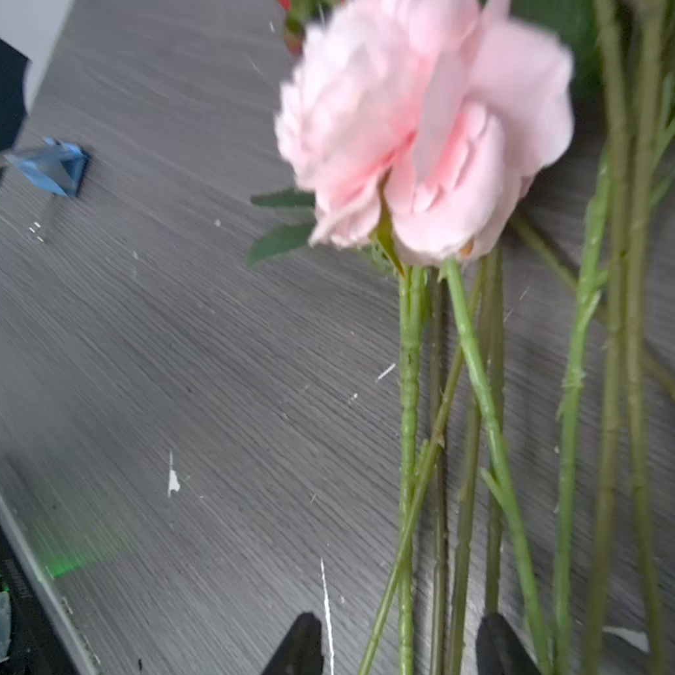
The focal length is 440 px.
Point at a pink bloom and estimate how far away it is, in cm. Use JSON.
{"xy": [427, 90], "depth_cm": 9.7}
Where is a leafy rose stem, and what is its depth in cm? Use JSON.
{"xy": [427, 459], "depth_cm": 15.3}
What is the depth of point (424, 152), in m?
0.10
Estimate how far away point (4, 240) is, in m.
0.34
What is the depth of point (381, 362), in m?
0.18
